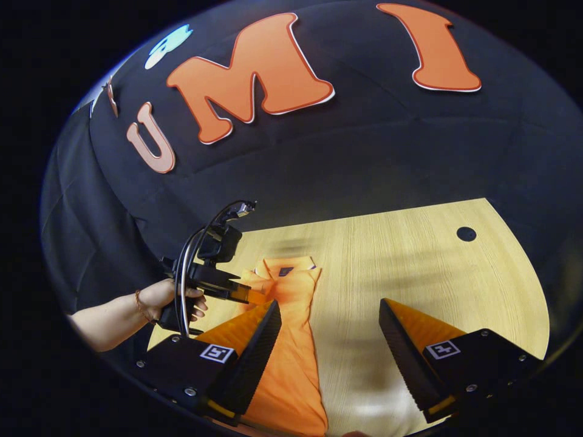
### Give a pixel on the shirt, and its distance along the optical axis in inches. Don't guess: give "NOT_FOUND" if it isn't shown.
(293, 370), 10 inches

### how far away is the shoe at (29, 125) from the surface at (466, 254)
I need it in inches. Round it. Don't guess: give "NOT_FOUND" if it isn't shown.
NOT_FOUND

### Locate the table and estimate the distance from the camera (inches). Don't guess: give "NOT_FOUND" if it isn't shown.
(421, 261), 14 inches

